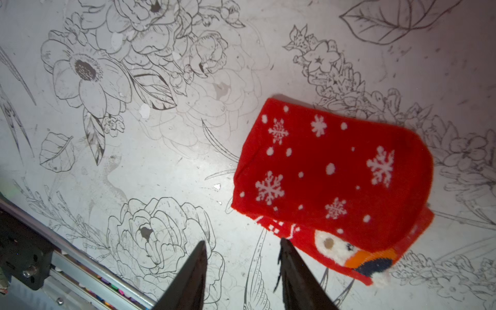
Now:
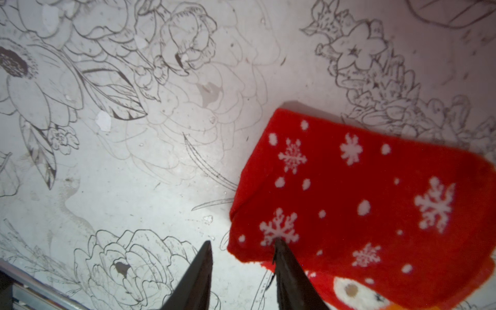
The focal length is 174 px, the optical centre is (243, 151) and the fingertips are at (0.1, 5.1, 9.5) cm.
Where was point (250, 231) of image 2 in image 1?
[248, 188]
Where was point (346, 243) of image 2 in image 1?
[320, 199]
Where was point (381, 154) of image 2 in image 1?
[341, 129]
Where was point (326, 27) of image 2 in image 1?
[299, 45]
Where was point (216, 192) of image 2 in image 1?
[223, 164]
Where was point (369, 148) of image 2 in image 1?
[331, 125]
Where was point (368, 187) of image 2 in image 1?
[333, 154]
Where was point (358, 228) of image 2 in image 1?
[327, 185]
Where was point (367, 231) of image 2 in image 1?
[334, 187]
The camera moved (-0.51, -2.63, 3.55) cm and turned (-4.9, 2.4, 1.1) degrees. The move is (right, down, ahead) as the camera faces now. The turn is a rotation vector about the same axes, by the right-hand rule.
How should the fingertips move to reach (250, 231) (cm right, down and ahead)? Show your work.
In image 1: (248, 188)
Lens distortion: small
With the camera's turn undone = (248, 188) rotated by (4.9, -2.4, -1.1) degrees = (241, 173)
Disparity in y = 173 - 231 = -58 px
Pixels from centre = 173 - 151 = 22 px
Depth = (focal length · move down - pixels from centre · move ahead) / disparity = (174 · (-2.63) - 22 · 3.55) / (-58) = (-457.62 - 78.1) / (-58) = -535.72 / (-58) = 9.2 cm
Right of the camera ≈ 0.4 cm
Down from the camera ≈ 3.9 cm
Offset = (right, down, depth) - fingertips = (0.4, 3.9, 9.2) - (0.1, 5.1, 9.5) = (0.3, -1.2, -0.3) cm
Between the fingers? maybe
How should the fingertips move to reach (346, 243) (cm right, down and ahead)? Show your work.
In image 1: (320, 199)
Lens distortion: small
With the camera's turn undone = (320, 199) rotated by (4.9, -2.4, -1.1) degrees = (311, 181)
Disparity in y = 181 - 243 = -62 px
Pixels from centre = 181 - 151 = 30 px
Depth = (focal length · move down - pixels from centre · move ahead) / disparity = (174 · (-2.63) - 30 · 3.55) / (-62) = (-457.62 - 106.5) / (-62) = -564.12 / (-62) = 9.1 cm
Right of the camera ≈ 5.4 cm
Down from the camera ≈ 4.5 cm
Offset = (right, down, depth) - fingertips = (5.4, 4.5, 9.1) - (0.1, 5.1, 9.5) = (5.3, -0.6, -0.4) cm
Between the fingers? no
